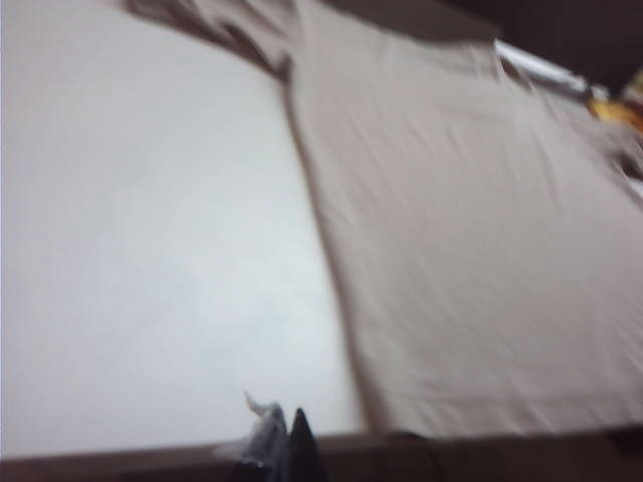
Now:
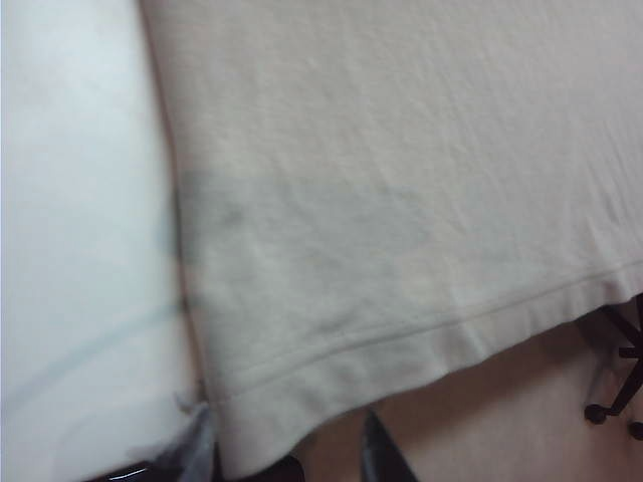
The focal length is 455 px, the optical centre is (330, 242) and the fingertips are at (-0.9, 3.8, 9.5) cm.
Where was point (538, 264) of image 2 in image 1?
[585, 377]
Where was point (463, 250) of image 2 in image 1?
[519, 362]
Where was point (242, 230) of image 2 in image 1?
[378, 332]
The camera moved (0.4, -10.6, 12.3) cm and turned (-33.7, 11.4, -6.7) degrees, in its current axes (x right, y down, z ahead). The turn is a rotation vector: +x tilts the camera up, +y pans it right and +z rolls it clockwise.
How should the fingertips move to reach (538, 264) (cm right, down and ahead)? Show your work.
In image 1: (585, 377)
Lens distortion: small
Without the rotation = (585, 377) rotated by (33.7, -11.4, 6.7) degrees = (473, 123)
Shift in y = 123 − 264 = -141 px
Pixels from centre = 123 − 242 = -119 px
Depth = (focal length × move down − pixels from centre × move ahead) / shift = (455 × (-10.6) − (-119) × 12.3) / (-141) = (-4823 − (-1463.7)) / (-141) = -3359.3 / (-141) = 23.8 cm
Right of the camera = (x − centre x) × depth / focal length = (538 − 330) × 23.8 / 455 = 10.9 cm
Down from the camera = (y − centre y) × depth / focal length = (264 − 242) × 23.8 / 455 = 1.2 cm
From the fingertips = (right, down, depth) − fingertips = (10.9, 1.2, 23.8) − (-0.9, 3.8, 9.5) = (11.8, -2.6, 14.3) cm
Between the fingers? no
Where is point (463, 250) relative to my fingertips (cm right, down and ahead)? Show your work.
In image 1: (519, 362)
Lens distortion: small
Without the rotation = (519, 362) rotated by (33.7, -11.4, 6.7) degrees = (421, 102)
Shift in y = 102 − 250 = -148 px
Pixels from centre = 102 − 242 = -140 px
Depth = (focal length × move down − pixels from centre × move ahead) / shift = (455 × (-10.6) − (-140) × 12.3) / (-148) = (-4823 − (-1722)) / (-148) = -3101 / (-148) = 21.0 cm
Right of the camera = (x − centre x) × depth / focal length = (463 − 330) × 21.0 / 455 = 6.1 cm
Down from the camera = (y − centre y) × depth / focal length = (250 − 242) × 21.0 / 455 = 0.4 cm
From the fingertips = (right, down, depth) − fingertips = (6.1, 0.4, 21.0) − (-0.9, 3.8, 9.5) = (7.0, -3.4, 11.5) cm
Between the fingers? no
